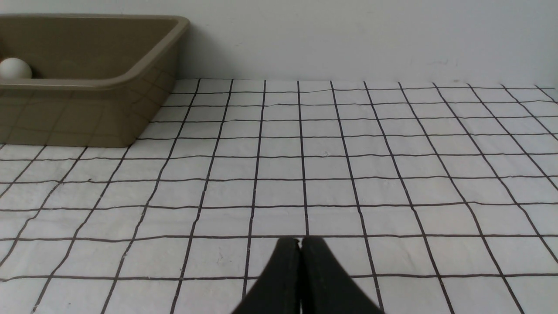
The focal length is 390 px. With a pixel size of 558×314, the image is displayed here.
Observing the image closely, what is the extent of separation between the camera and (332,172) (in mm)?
402

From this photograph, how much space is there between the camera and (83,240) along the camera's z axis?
0.329m

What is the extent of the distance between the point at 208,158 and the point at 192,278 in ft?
0.518

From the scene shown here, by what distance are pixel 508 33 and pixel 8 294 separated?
613 mm

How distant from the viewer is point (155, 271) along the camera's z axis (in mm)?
303

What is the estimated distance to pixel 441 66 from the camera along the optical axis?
1.834 ft

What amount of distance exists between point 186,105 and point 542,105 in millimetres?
465

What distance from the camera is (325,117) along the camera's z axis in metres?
0.497

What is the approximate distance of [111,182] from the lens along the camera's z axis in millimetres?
393

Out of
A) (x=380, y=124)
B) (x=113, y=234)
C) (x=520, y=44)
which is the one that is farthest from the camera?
(x=520, y=44)

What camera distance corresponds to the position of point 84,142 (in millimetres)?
440

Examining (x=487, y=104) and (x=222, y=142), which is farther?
(x=487, y=104)

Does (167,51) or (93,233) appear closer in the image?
(93,233)

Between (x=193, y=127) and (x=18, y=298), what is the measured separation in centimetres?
25.5

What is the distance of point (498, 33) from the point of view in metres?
0.527

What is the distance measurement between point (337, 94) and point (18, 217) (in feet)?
1.278

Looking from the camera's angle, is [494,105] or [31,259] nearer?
[31,259]

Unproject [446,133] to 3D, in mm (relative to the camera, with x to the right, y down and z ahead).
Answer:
(185, -36, 462)

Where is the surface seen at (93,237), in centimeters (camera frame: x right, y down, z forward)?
(-16.2, 6.1, 33.3)

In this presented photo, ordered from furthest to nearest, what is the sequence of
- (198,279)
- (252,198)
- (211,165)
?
1. (211,165)
2. (252,198)
3. (198,279)

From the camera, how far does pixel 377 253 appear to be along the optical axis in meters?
0.316

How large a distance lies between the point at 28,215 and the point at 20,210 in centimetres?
1.4

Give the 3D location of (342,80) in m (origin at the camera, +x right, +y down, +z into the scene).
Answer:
(0.081, -0.124, 0.581)
